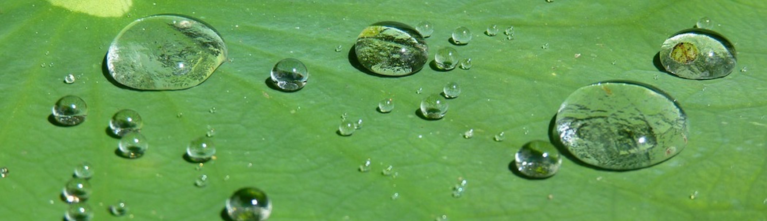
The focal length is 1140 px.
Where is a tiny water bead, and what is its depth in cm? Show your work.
Pixel: (621, 126)
Opposite edges: (555, 121), (687, 130)
Apparent size = √((687 - 555)² + (130 - 121)²) = 132 px
Actual size ≈ 1.2 cm
Depth = focal length × actual size / apparent size = 1140 × 1.2 / 132 = 10.4 cm
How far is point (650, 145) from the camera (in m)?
0.102
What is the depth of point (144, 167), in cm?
9.8
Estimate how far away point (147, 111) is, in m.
0.104
